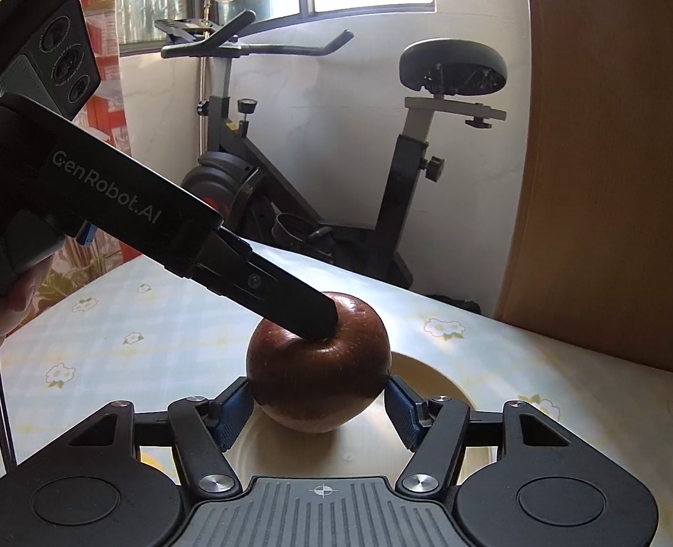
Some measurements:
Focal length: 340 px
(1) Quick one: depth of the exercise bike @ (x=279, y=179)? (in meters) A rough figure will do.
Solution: 0.91 m
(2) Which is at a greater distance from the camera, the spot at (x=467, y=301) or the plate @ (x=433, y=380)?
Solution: the spot at (x=467, y=301)
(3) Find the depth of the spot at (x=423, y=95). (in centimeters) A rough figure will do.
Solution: 87 cm
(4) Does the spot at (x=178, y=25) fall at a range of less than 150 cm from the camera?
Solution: yes
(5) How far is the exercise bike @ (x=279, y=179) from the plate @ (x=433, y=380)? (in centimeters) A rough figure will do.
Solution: 76 cm
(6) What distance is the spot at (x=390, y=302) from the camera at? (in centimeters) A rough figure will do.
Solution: 41 cm
